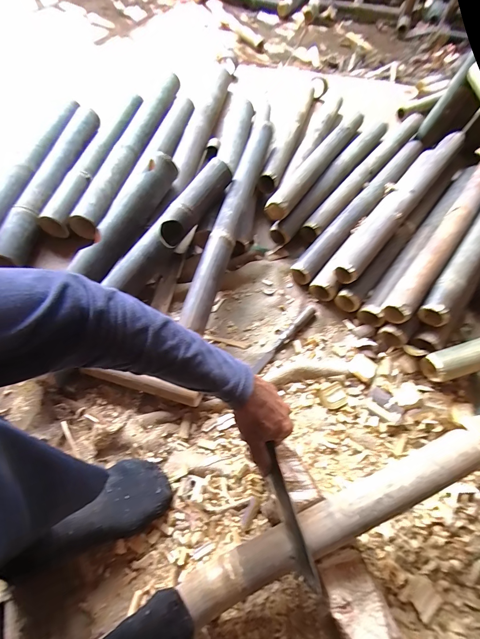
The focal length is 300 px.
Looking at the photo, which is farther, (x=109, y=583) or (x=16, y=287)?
(x=109, y=583)

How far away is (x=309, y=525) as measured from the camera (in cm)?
41.1

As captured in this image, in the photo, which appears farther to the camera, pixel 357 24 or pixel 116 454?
pixel 357 24

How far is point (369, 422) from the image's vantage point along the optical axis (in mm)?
558

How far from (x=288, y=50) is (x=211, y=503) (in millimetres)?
2224

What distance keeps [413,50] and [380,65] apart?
24.3 cm

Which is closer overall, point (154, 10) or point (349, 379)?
point (349, 379)

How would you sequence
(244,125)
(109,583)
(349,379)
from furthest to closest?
(244,125), (349,379), (109,583)

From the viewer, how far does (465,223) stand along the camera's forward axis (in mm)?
665

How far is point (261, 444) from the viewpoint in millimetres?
410

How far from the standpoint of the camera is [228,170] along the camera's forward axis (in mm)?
722

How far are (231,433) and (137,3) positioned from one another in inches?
66.34

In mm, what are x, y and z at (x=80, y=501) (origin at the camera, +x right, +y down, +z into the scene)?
(-181, 207, 337)

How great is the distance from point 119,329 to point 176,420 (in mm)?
303

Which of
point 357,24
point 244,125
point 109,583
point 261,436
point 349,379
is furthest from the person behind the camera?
point 357,24

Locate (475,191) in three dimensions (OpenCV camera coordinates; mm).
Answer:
(579, -315, 728)

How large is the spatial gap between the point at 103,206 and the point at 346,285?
607 millimetres

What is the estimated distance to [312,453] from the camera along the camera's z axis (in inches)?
21.16

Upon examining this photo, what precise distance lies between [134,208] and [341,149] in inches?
24.79

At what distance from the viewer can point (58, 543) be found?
407mm

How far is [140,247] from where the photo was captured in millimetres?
627

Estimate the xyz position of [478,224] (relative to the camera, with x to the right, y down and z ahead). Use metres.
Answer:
(0.545, -0.219, 0.678)

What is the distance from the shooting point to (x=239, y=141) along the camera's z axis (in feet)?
2.845
